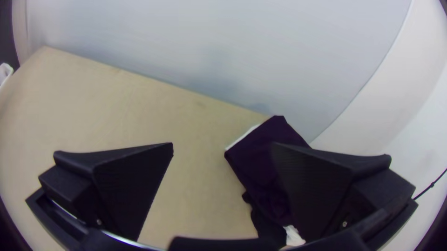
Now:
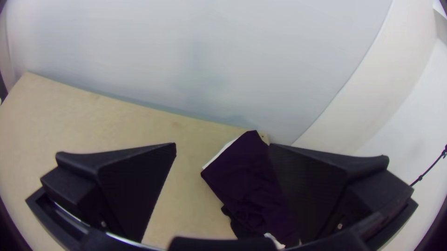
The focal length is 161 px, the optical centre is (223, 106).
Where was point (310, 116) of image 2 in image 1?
[332, 112]
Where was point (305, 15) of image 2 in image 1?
[332, 6]
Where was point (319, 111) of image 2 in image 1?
[341, 107]
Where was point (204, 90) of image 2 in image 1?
[231, 73]
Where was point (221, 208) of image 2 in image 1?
[243, 195]
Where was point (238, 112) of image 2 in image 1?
[262, 100]
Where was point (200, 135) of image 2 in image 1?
[224, 116]
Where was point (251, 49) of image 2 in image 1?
[280, 34]
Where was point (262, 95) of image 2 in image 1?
[288, 83]
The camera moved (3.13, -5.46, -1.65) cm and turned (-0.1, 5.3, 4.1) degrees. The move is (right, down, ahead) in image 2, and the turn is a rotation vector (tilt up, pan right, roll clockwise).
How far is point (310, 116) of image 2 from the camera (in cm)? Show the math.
In image 1: (332, 112)
Lens distortion: too large to triangulate
Estimated depth ~ 65.4 cm
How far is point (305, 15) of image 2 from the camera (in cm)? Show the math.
In image 1: (332, 6)
Lens distortion: too large to triangulate
Estimated depth ~ 35.0 cm
